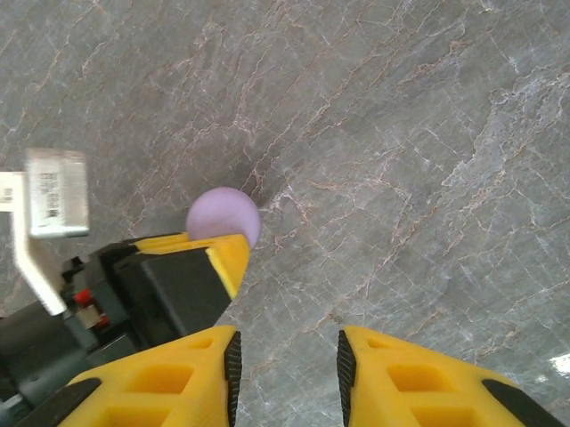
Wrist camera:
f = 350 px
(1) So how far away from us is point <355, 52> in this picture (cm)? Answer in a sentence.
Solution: The distance between the lens and point <355, 52> is 25.2 cm.
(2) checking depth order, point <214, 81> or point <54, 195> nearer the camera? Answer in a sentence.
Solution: Of the two, point <214, 81> and point <54, 195>, the one nearest the camera is point <54, 195>.
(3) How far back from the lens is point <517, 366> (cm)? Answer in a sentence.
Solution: The scene depth at point <517, 366> is 22.2 cm.
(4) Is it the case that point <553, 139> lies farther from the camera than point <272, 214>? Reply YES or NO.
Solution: NO
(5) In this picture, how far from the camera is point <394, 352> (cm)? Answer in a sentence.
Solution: Point <394, 352> sits 7.3 cm from the camera.
